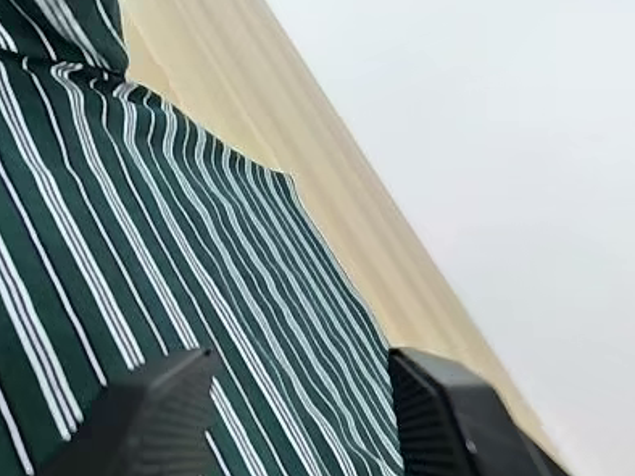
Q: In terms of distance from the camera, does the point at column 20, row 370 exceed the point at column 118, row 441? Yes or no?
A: yes
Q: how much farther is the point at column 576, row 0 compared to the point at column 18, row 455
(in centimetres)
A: ~53.4 cm
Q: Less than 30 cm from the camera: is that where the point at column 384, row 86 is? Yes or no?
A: no
